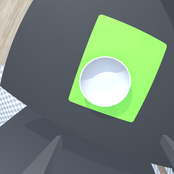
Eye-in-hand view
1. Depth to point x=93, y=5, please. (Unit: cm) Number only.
30.1
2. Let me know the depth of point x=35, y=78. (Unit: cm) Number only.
37.8
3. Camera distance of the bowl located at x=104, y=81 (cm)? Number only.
34.8
